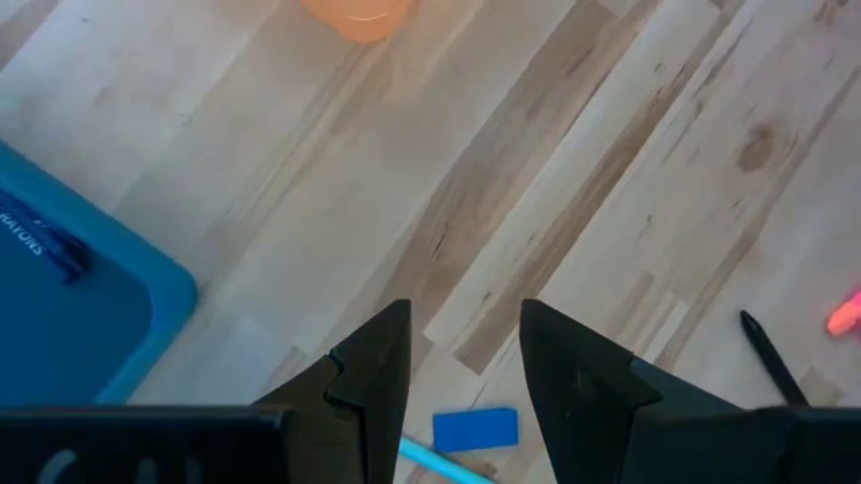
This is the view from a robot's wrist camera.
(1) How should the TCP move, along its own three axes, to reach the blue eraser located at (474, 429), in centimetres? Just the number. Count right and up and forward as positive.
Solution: [1.4, -13.7, 11.1]
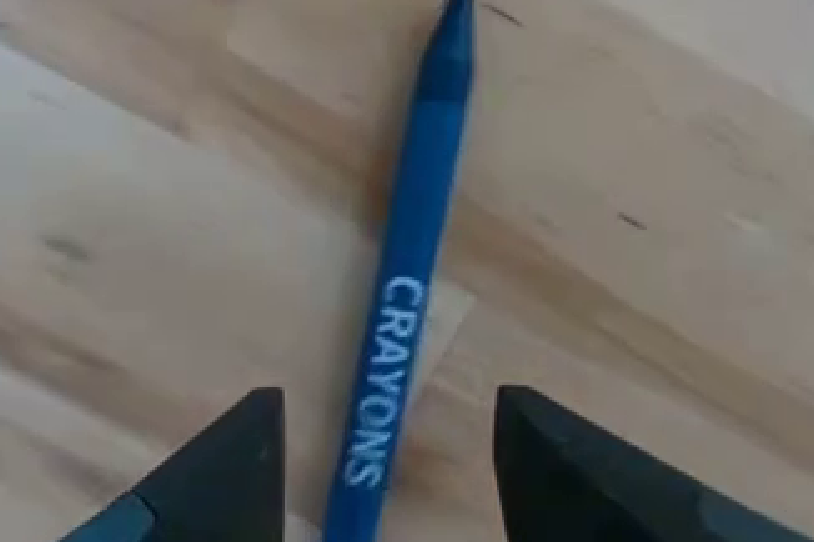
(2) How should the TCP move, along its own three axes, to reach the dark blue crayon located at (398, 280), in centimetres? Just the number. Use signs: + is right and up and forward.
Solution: [0.0, 1.6, 1.0]
